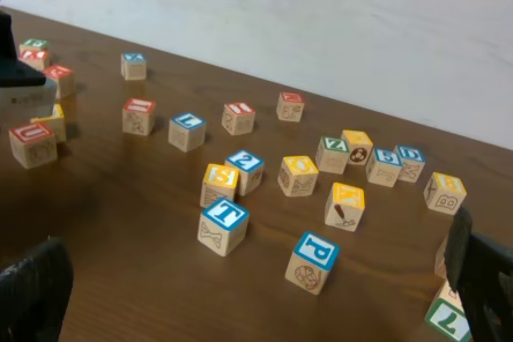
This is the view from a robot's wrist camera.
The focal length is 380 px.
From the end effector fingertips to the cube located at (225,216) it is 211 millimetres.
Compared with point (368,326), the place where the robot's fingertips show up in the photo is higher.
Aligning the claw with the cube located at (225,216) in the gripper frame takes 26 millimetres to the left and 115 millimetres down.
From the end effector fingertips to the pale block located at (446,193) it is 372 millimetres.
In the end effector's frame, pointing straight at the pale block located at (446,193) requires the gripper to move down.
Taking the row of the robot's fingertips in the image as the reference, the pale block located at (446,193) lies above it.
